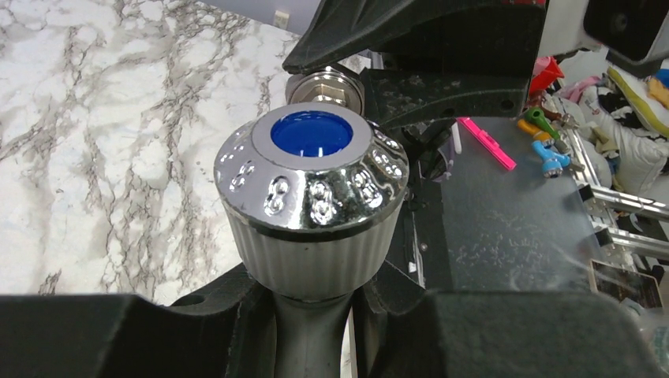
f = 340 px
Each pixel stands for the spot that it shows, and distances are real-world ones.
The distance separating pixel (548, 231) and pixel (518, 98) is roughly 59.8 cm.
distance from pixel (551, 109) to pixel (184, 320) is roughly 103.5 cm
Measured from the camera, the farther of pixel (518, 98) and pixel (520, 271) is pixel (520, 271).
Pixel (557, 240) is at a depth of 67.2 cm.
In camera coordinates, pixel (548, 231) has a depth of 67.8 cm.
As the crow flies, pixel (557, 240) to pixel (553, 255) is 4.1 cm.
